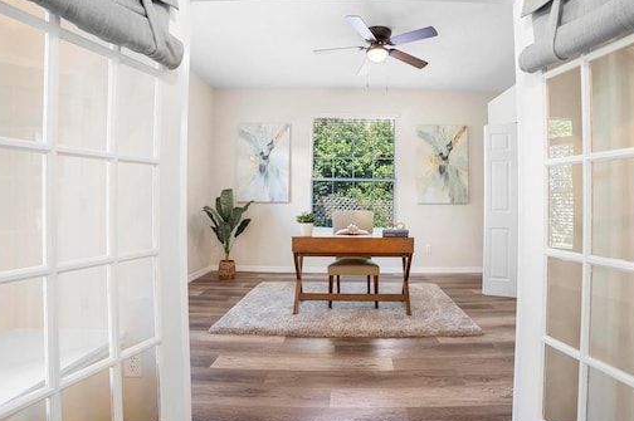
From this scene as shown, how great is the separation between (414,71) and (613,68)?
10.9 ft

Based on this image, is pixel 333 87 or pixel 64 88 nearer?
pixel 64 88

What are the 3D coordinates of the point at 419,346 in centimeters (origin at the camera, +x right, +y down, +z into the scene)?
(77, 99, 241)

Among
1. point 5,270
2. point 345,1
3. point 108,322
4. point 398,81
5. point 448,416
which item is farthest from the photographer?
point 398,81

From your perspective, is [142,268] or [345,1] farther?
[345,1]

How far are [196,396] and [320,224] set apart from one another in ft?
10.9

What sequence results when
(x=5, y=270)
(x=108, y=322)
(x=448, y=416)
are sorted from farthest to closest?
(x=448, y=416)
(x=108, y=322)
(x=5, y=270)

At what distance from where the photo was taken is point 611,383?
1013mm

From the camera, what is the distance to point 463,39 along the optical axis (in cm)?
311

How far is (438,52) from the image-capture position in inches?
136

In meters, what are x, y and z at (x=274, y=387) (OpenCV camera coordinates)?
(-0.22, 0.98, 1.95)

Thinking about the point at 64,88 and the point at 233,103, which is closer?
the point at 64,88

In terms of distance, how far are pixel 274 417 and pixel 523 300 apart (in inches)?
50.5

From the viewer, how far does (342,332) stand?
2.69 meters

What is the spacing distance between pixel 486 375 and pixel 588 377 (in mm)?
996

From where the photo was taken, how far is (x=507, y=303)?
3.36 meters

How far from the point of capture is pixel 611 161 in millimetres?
992

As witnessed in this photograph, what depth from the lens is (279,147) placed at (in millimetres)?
4969

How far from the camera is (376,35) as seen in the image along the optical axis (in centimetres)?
297

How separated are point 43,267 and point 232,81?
4205 mm

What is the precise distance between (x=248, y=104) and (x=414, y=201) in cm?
289

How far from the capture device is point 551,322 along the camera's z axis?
122cm

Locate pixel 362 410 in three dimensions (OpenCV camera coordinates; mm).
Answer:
(244, 998, 1704)
